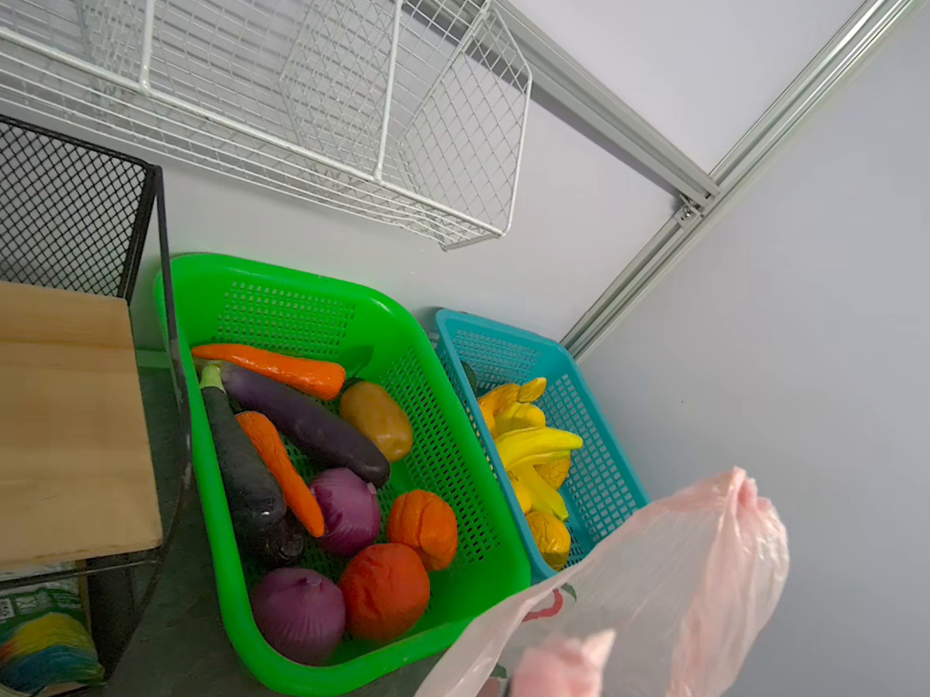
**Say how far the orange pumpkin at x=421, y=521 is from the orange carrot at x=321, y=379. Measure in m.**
0.183

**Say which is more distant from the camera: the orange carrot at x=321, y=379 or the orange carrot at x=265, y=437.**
orange carrot at x=321, y=379

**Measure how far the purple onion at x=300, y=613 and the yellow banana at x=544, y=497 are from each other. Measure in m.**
0.352

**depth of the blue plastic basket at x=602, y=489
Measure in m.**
0.742

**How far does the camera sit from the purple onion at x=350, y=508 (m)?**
0.448

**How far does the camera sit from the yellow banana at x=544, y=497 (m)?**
0.673

